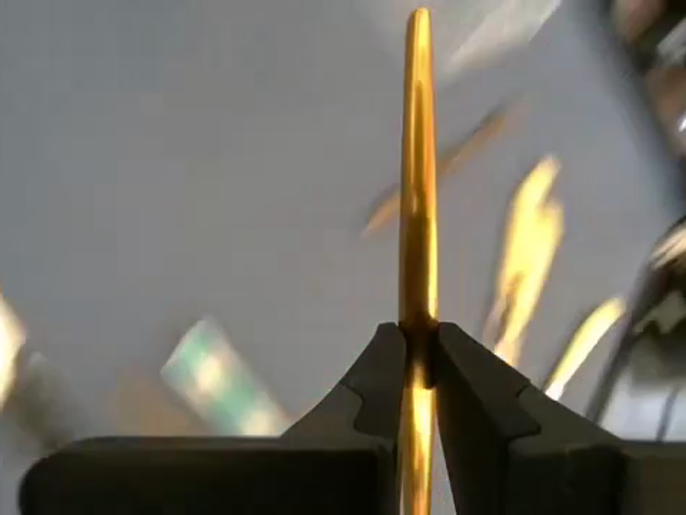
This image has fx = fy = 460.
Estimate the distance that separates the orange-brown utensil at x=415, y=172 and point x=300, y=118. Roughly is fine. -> 19 centimetres
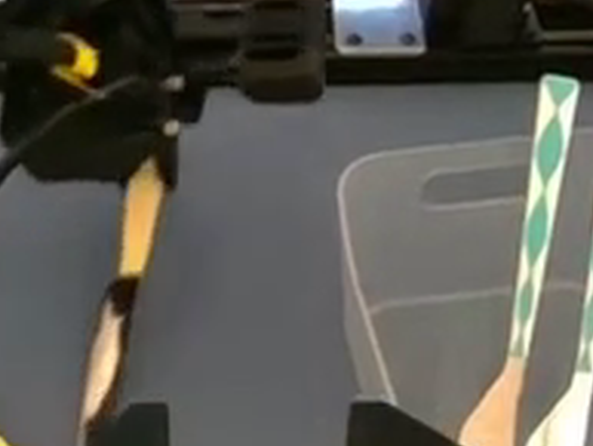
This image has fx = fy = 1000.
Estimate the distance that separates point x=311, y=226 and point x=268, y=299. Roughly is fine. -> 5 centimetres
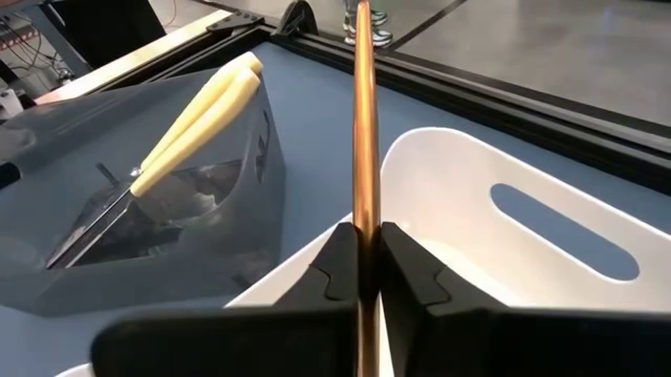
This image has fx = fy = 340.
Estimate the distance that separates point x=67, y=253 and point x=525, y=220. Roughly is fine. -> 30 centimetres
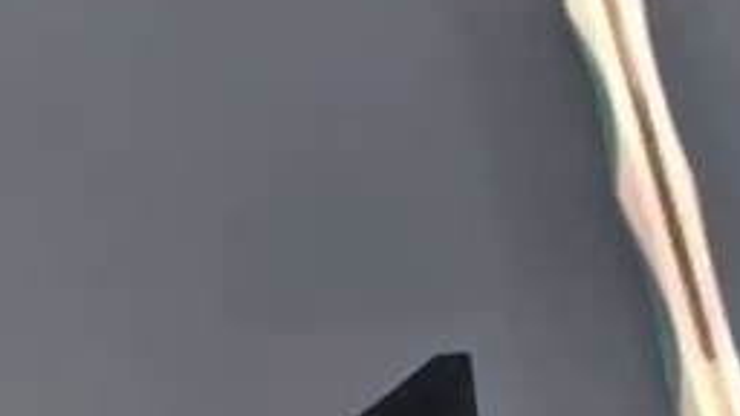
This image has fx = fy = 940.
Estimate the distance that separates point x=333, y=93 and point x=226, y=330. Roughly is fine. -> 3 centimetres
